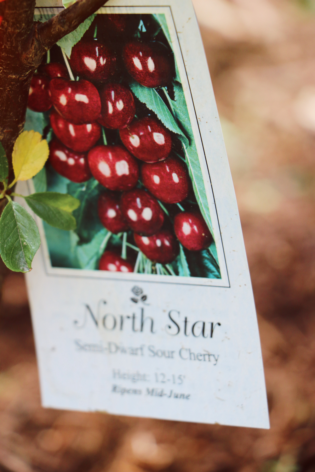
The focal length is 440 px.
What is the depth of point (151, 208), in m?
0.144
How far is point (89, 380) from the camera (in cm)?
17.4
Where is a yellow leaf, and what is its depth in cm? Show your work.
Position in the image: (29, 154)
Endpoints: (21, 180), (36, 132)
Size in pixels = √((36 − 21)² + (180 − 132)²) = 50 px
True size ≈ 1.5 cm
Distance from the camera = focal length × true size / size in pixels = 440 × 1.5 / 50 = 13.2 cm
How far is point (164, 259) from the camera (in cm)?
15.1
